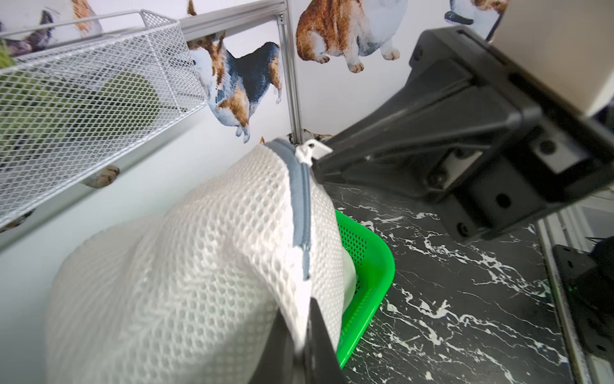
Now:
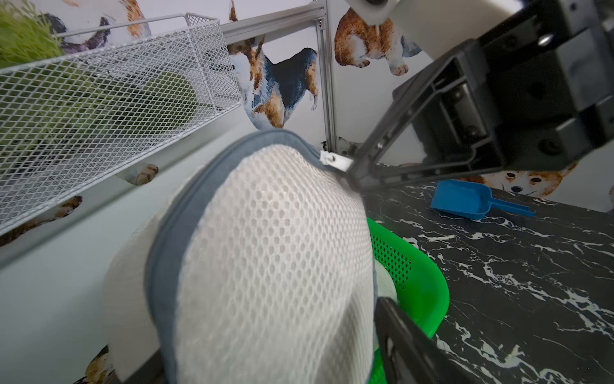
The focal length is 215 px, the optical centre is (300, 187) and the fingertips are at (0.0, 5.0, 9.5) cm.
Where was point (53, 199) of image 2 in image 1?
[14, 212]
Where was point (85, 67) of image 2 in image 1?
[40, 76]
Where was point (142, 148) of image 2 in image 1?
[106, 153]
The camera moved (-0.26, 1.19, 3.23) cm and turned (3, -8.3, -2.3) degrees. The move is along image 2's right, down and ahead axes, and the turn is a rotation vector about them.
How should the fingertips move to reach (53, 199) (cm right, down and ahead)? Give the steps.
Match in image 1: (14, 212)
Lens distortion: small
Without the rotation = (14, 212) rotated by (-3, 8.3, 2.3) degrees = (85, 209)
Shift in x = 85 - 53 = 32 px
Pixels from centre = 85 - 300 = -215 px
Depth = (focal length · move right - pixels from centre · move ahead) / shift = (215 · (-0.26) - (-215) · 3.23) / 32 = (-55.9 - (-694.45)) / 32 = 638.55 / 32 = 20.0 cm
Right of the camera = (x - centre x) · depth / focal length = (53 - 300) · 20.0 / 215 = -23.0 cm
Down from the camera = (y - centre y) · depth / focal length = (199 - 187) · 20.0 / 215 = 1.1 cm
From the fingertips = (right, down, depth) - fingertips = (-23.0, 1.1, 20.0) - (0.0, 5.0, 9.5) = (-23.0, -3.9, 10.5) cm
Between the fingers? no
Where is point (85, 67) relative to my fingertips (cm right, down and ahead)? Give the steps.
Match in image 1: (40, 76)
Lens distortion: small
Without the rotation = (40, 76) rotated by (-3, 8.3, 2.3) degrees = (114, 96)
Shift in x = 114 - 85 = 29 px
Pixels from centre = 114 - 300 = -186 px
Depth = (focal length · move right - pixels from centre · move ahead) / shift = (215 · (-0.26) - (-186) · 3.23) / 29 = (-55.9 - (-600.78)) / 29 = 544.88 / 29 = 18.8 cm
Right of the camera ≈ -18.8 cm
Down from the camera ≈ -9.9 cm
From the fingertips = (right, down, depth) - fingertips = (-18.8, -9.9, 18.8) - (0.0, 5.0, 9.5) = (-18.8, -14.9, 9.3) cm
Between the fingers? no
